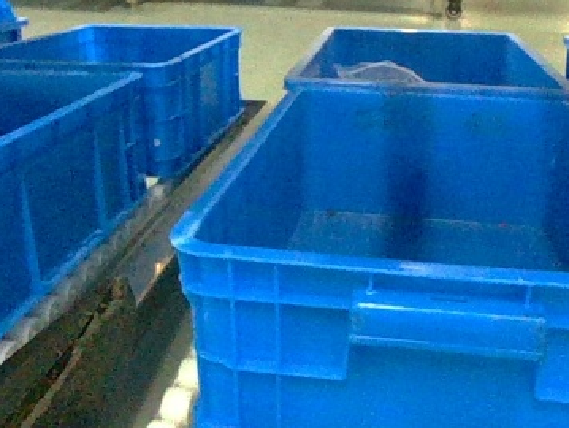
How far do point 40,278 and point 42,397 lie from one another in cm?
57.9

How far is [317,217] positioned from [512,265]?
0.233 meters

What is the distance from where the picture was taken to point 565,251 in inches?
25.39

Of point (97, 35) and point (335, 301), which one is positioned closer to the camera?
point (335, 301)

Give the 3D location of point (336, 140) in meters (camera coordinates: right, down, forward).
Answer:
(0.062, -0.087, 0.743)

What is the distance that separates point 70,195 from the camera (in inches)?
26.05

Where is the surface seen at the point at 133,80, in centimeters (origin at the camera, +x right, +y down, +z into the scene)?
(-18.2, -16.3, 77.3)

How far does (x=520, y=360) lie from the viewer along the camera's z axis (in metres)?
0.346

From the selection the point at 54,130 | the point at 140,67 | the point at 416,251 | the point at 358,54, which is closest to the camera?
the point at 54,130

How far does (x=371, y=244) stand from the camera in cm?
72.3

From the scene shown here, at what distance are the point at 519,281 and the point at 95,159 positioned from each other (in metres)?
0.515

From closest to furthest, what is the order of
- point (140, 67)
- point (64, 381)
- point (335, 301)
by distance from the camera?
point (64, 381), point (335, 301), point (140, 67)

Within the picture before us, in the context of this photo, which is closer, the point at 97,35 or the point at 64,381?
the point at 64,381

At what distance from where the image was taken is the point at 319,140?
74.5cm

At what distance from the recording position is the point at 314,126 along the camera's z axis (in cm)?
73.9

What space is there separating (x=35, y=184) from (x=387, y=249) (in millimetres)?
372

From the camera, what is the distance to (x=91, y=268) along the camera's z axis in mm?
686

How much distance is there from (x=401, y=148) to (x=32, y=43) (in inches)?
25.29

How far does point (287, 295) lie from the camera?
0.356 m

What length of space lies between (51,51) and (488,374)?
936 mm

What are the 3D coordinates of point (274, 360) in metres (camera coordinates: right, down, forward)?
(-0.005, 0.086, 0.380)

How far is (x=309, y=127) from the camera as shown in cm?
74.0

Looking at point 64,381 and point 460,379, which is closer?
point 64,381
